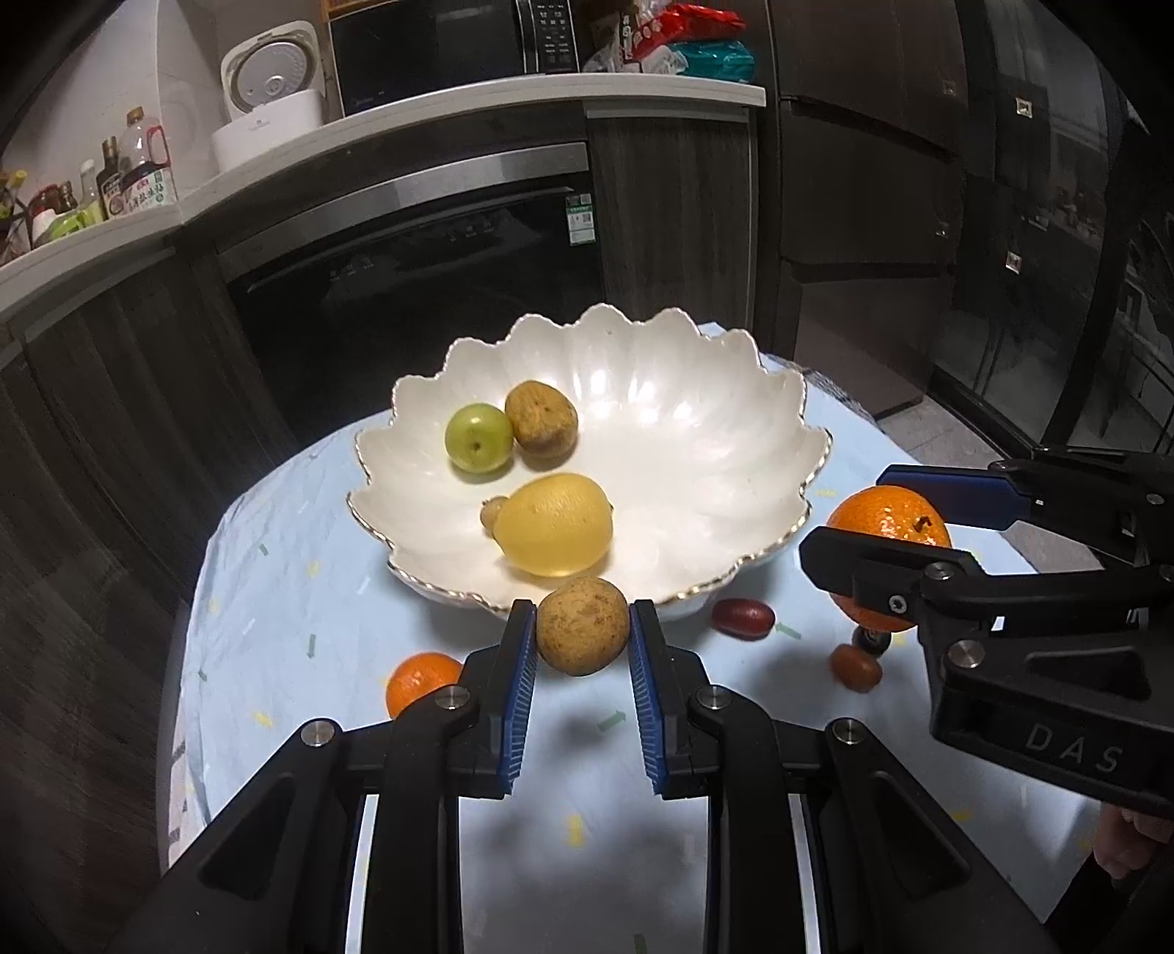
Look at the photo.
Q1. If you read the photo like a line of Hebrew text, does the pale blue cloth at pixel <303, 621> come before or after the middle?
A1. after

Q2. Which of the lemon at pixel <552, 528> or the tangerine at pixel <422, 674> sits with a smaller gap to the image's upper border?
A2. the lemon

